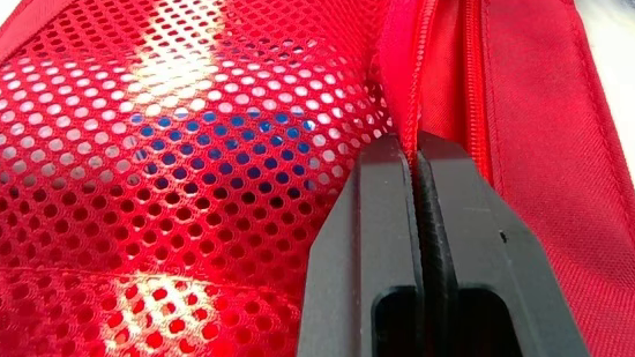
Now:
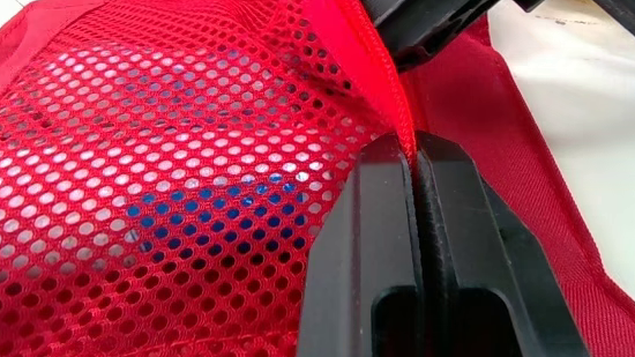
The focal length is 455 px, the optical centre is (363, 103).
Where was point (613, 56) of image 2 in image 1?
out of view
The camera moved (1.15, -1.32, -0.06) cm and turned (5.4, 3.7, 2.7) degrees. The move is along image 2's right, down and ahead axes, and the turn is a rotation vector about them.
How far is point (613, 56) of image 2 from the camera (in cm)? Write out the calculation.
Same point in image 1: out of view, so can't triangulate
Depth ≈ 15.9 cm
